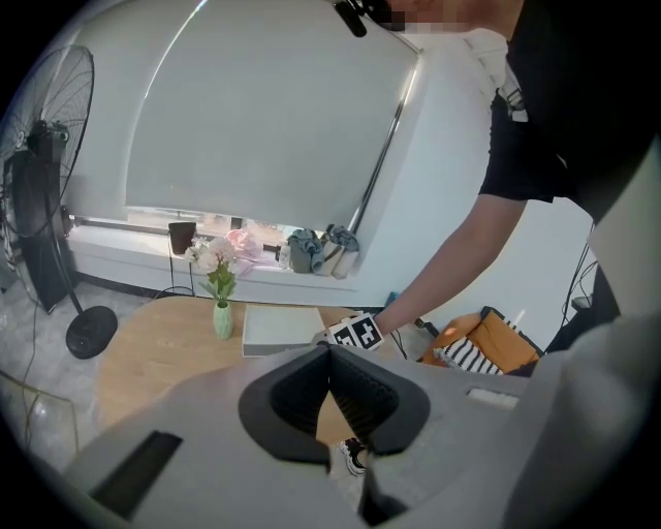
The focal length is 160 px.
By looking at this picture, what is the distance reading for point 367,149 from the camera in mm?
1018

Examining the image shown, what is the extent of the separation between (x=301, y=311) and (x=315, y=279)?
613mm

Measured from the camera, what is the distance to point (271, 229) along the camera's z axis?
1.317 metres

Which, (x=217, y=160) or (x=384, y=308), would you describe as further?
(x=384, y=308)

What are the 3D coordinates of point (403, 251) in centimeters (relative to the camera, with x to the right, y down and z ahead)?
(63.6, -11.8, 127.6)

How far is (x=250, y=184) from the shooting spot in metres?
0.895

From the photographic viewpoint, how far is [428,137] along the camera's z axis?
847 mm

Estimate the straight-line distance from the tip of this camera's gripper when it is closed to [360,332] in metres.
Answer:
0.184

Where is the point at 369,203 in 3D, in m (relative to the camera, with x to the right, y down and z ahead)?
(0.321, -0.507, 1.201)

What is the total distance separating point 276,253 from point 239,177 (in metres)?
0.593

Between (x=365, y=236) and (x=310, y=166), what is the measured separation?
655 millimetres

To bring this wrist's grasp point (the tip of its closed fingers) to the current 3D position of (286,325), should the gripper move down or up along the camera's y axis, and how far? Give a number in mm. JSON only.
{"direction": "down", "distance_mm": 133}

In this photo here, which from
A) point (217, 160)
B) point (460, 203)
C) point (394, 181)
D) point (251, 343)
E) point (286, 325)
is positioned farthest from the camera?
point (460, 203)

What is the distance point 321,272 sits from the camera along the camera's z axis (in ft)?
3.634

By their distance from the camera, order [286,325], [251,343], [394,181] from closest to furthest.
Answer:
[251,343] < [286,325] < [394,181]

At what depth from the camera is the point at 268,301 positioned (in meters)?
1.097

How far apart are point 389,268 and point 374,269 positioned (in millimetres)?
165

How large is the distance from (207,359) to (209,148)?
111.6cm

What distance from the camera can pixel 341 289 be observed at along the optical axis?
1.266m

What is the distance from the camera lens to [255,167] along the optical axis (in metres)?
0.855

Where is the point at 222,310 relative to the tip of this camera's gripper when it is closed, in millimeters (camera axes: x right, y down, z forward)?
(-295, 68, 251)

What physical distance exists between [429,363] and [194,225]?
1821mm

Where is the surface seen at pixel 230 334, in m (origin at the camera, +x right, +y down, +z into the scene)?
(-0.303, 0.212, 0.408)

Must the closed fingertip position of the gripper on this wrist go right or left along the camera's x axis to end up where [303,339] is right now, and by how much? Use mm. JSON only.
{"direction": "left", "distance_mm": 88}

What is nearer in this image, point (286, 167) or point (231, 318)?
point (231, 318)

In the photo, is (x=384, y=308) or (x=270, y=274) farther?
(x=384, y=308)

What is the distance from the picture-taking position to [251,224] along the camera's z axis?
118.7 cm
